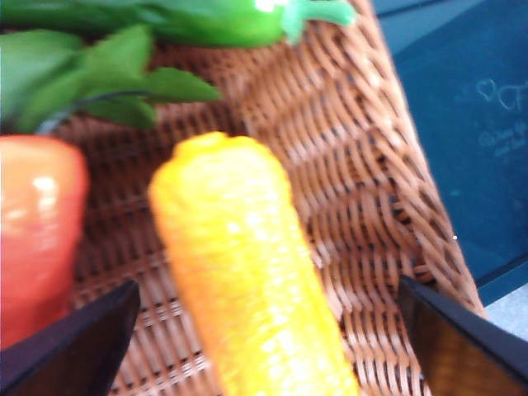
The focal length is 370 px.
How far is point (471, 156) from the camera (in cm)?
19.8
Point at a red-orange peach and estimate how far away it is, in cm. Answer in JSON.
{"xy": [37, 231], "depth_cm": 11.0}
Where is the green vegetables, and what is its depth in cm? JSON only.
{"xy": [124, 91], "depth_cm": 12.8}
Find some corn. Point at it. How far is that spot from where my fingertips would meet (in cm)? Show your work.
Where the fingertips would meet: pixel (273, 288), depth ≈ 12.3 cm
Corn: pixel (247, 272), depth ≈ 11.3 cm
Forward = object depth - fingertip depth = 11.3 - 12.3 = -1.0 cm
Right of the fingertips ≈ -0.8 cm
Down from the fingertips ≈ -0.7 cm
Distance = √(forward² + right² + down²) = √((-1.0)² + (-0.8)² + (-0.7)²) = 1.5 cm
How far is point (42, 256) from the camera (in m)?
0.111
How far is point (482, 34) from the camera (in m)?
0.207
